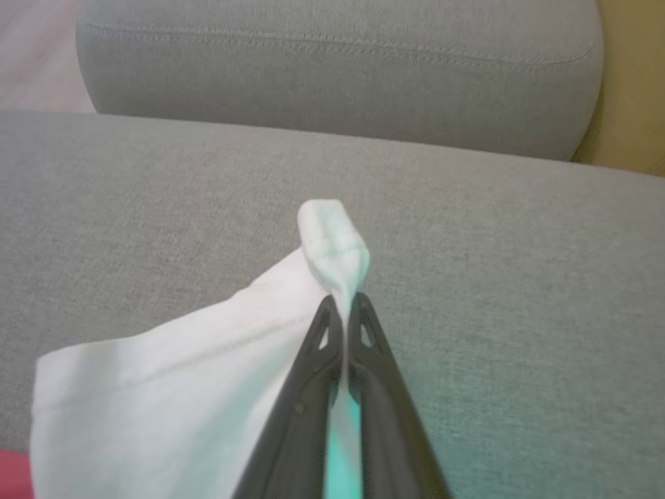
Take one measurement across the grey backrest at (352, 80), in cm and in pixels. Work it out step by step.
Physical size ≈ 53.1 cm
Edges: (84, 80), (600, 80)
Apparent size = 600 - 84 = 516 px
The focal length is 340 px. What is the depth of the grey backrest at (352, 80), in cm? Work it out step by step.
Distance from the camera = focal length · physical size / apparent size = 340 · 53.1 / 516 = 35.0 cm
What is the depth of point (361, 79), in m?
0.322
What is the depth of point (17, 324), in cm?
14.8
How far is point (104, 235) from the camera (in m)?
0.169
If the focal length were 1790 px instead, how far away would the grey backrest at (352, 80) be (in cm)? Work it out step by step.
Distance from the camera = focal length · physical size / apparent size = 1790 · 53.1 / 516 = 184.2 cm
